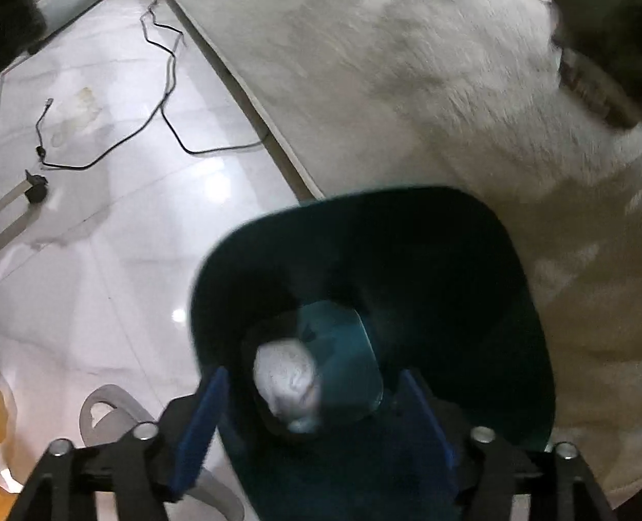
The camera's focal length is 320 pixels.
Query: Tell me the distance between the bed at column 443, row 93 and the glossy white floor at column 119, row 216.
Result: 46.0 cm
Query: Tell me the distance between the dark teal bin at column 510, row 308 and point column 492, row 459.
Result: 17.6 cm
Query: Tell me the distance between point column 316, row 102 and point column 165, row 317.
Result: 33.4 cm
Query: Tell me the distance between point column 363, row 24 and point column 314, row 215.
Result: 16.8 cm
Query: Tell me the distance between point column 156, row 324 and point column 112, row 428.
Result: 16.0 cm
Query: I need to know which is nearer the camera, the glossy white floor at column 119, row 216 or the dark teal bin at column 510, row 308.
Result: I'd say the dark teal bin.
